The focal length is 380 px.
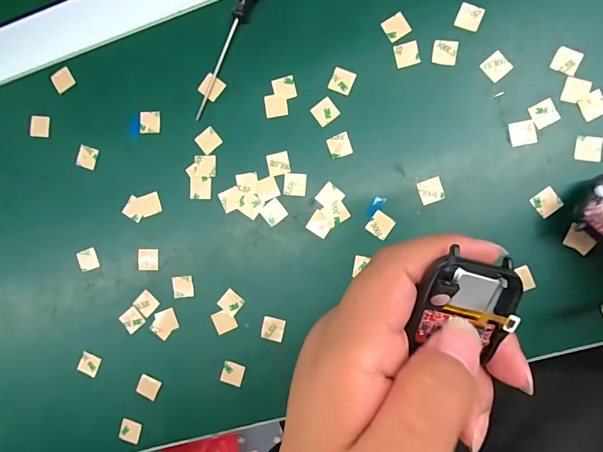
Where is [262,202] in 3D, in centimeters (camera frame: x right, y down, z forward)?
(-2.7, -1.7, 26.9)

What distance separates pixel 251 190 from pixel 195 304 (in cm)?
9.1

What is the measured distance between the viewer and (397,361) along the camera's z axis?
0.136 m

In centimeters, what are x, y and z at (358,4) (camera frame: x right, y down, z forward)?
(3.9, -15.2, 26.2)

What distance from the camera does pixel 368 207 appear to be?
26.0 cm

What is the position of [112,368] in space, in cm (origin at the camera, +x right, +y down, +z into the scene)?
(-14.1, 10.6, 28.5)

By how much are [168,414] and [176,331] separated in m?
0.060

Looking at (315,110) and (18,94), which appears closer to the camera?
(315,110)

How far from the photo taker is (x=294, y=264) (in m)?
0.267

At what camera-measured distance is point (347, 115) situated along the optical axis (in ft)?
0.859

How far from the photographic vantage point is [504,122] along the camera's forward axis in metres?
0.248

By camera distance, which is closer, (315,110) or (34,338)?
(315,110)

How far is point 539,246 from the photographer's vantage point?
0.806 ft

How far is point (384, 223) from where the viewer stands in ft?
0.845

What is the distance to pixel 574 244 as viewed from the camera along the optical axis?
0.790ft

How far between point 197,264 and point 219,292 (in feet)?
0.086

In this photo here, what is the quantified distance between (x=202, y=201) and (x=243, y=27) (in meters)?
0.127

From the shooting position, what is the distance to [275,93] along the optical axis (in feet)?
0.878

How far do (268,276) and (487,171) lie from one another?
6.38 inches

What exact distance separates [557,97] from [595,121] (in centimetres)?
2.8
